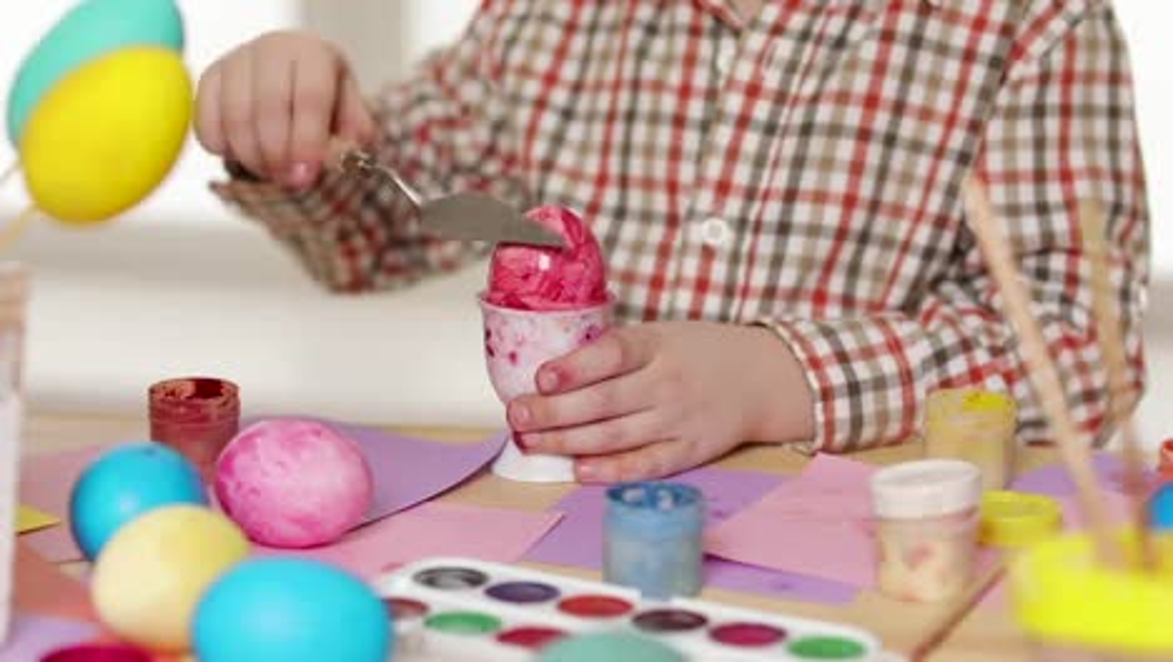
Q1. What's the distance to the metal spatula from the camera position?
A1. About 49.7 inches

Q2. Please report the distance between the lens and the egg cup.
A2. About 48.6 inches

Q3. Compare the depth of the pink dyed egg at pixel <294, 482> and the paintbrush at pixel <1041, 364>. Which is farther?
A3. The pink dyed egg

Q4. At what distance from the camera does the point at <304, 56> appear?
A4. About 54.8 inches

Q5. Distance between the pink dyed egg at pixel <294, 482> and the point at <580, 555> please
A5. About 4.1 inches

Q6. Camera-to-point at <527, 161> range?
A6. About 62.5 inches

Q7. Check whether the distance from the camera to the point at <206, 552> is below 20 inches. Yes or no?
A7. No

